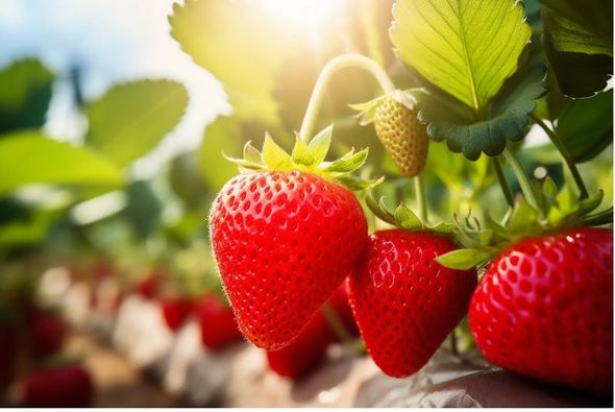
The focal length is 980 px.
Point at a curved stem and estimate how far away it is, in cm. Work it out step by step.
Location: (326, 79)
Edge pixels: (299, 130), (371, 59)
Span in pixels = √((371 − 299)² + (130 − 59)²) = 101 px
Actual span ≈ 2.6 cm
Distance from the camera = focal length × actual span / span in pixels = 980 × 2.6 / 101 = 25.2 cm
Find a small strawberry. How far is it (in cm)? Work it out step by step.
Location: (287, 237)
Edge pixels: (257, 345), (324, 130)
Span in pixels = √((324 − 257)² + (345 − 130)²) = 225 px
Actual span ≈ 5.5 cm
Distance from the camera = focal length × actual span / span in pixels = 980 × 5.5 / 225 = 24.0 cm
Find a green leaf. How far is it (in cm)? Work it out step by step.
Location: (495, 121)
Edge pixels: (431, 137), (545, 92)
Span in pixels = √((545 − 431)² + (137 − 92)²) = 123 px
Actual span ≈ 2.9 cm
Distance from the camera = focal length × actual span / span in pixels = 980 × 2.9 / 123 = 23.1 cm
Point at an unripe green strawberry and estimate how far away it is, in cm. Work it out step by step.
Location: (401, 136)
Edge pixels: (384, 98), (419, 172)
Span in pixels = √((419 − 384)² + (172 − 98)²) = 82 px
Actual span ≈ 2.0 cm
Distance from the camera = focal length × actual span / span in pixels = 980 × 2.0 / 82 = 23.9 cm
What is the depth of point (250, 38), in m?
0.284
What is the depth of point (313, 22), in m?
0.283
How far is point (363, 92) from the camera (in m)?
0.275
